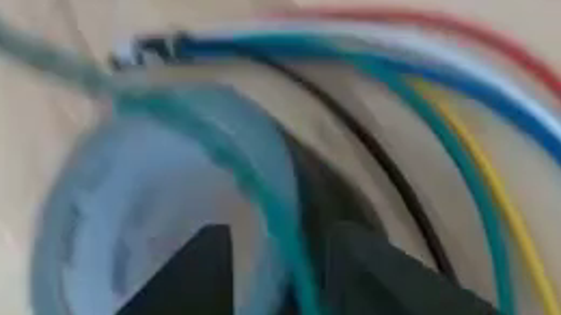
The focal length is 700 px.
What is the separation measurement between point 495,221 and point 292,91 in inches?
4.06

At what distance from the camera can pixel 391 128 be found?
275mm

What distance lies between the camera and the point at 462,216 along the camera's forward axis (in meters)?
0.251

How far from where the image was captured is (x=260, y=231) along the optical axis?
0.203 meters

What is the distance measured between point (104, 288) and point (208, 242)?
16.4cm

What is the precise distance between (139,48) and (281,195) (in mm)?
162

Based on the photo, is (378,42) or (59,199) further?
(378,42)

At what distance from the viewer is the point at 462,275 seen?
245 mm

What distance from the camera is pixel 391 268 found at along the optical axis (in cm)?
8.8

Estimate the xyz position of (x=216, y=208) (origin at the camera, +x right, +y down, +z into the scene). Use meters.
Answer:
(-0.026, 0.020, 0.276)

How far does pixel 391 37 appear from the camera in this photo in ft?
0.937

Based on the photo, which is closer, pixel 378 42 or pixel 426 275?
pixel 426 275

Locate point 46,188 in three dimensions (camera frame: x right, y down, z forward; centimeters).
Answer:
(-12.3, 1.6, 35.7)

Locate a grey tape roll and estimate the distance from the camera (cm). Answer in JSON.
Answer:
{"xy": [141, 229], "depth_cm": 26.8}

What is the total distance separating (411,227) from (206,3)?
15.8 centimetres

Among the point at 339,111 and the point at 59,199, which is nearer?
the point at 59,199

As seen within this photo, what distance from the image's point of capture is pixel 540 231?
0.777ft

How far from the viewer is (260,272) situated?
197 mm
